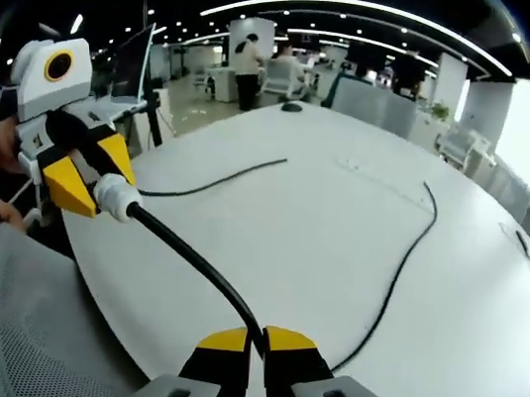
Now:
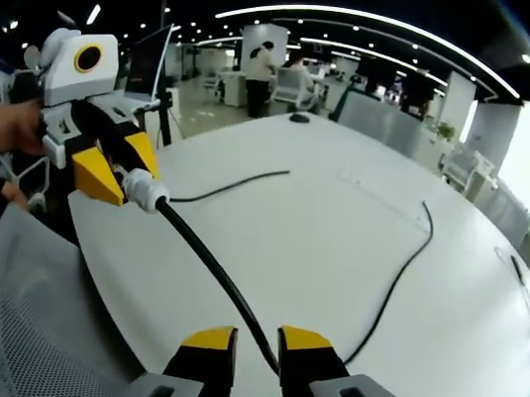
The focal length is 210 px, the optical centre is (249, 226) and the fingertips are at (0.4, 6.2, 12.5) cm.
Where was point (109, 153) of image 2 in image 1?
[86, 161]
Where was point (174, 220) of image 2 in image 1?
[152, 225]
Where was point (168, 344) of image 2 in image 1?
[170, 349]
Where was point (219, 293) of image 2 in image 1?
[215, 293]
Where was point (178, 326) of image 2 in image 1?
[181, 331]
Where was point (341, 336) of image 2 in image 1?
[347, 326]
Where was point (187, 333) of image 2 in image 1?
[201, 335]
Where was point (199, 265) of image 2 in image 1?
[187, 267]
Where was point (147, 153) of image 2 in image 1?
[120, 156]
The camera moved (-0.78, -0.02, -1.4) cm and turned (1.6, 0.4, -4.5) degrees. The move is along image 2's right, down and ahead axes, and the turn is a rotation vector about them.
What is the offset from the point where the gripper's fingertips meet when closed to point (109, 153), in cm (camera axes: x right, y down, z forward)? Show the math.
Same point in image 1: (86, 161)
Lens distortion: too large to triangulate
Depth ≈ 13.5 cm
Right of the camera ≈ -11.3 cm
Down from the camera ≈ -5.9 cm
From the fingertips = (right, down, depth) - fingertips = (-11.3, -5.9, 13.5) - (0.4, 6.2, 12.5) = (-11.7, -12.1, 1.0) cm
Would the fingertips close on that exact spot? no
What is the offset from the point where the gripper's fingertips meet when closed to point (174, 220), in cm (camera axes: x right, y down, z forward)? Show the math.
Same point in image 1: (152, 225)
Lens distortion: too large to triangulate
Depth ≈ 10.8 cm
Right of the camera = (x - centre x) × depth / focal length = (174 - 249) × 10.8 / 210 = -3.9 cm
Down from the camera = (y - centre y) × depth / focal length = (220 - 226) × 10.8 / 210 = -0.3 cm
From the fingertips = (right, down, depth) - fingertips = (-3.9, -0.3, 10.8) - (0.4, 6.2, 12.5) = (-4.3, -6.5, -1.7) cm
Would the fingertips close on that exact spot? no
